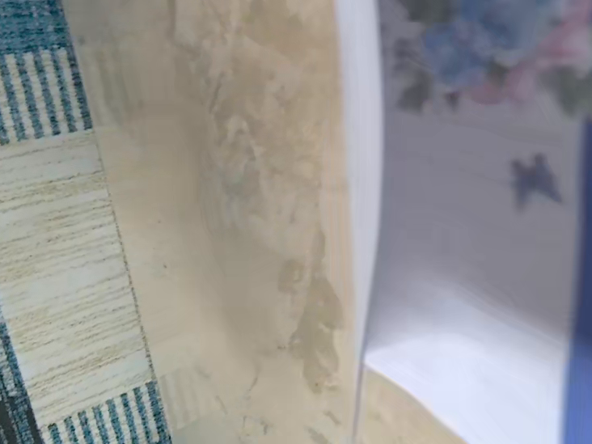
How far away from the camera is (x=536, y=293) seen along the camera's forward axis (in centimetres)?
10.6

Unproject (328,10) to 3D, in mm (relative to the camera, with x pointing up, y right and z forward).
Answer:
(52, 9, 143)

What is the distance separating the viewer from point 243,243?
0.791 feet

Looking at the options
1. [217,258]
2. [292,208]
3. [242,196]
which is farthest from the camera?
[217,258]

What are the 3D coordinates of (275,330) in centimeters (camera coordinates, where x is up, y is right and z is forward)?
(-4.3, -0.8, 23.6)

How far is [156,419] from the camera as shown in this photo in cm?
61.4

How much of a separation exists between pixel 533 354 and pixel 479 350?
0.053ft

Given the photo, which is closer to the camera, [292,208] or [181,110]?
[292,208]

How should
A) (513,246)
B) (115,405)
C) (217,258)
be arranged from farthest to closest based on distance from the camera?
(115,405), (217,258), (513,246)

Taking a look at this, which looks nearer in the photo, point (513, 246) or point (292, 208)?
point (513, 246)

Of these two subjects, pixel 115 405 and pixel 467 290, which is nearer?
pixel 467 290

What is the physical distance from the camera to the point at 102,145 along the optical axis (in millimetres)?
442

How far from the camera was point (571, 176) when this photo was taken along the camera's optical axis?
93mm

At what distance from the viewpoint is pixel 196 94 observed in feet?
0.794

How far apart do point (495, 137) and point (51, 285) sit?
1.678ft

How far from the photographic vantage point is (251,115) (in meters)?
0.200

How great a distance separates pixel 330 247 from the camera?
17.7 centimetres

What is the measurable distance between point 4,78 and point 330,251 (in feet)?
1.375

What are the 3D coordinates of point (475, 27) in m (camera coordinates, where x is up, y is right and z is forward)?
(0.035, 0.035, 0.102)

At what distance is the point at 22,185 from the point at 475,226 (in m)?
0.482

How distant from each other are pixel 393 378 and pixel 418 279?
0.126 ft

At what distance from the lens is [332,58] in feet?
0.481

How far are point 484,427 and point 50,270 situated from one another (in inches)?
19.09
